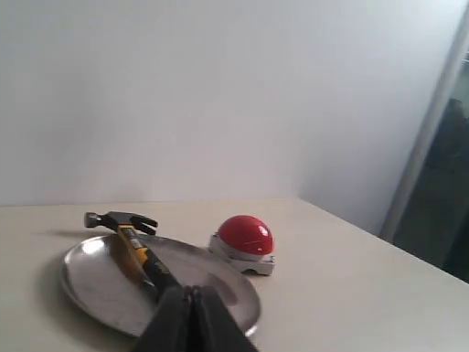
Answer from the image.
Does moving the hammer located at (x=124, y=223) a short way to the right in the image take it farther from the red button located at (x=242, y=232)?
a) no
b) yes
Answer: a)
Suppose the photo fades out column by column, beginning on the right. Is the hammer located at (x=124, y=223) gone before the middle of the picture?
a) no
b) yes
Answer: a)
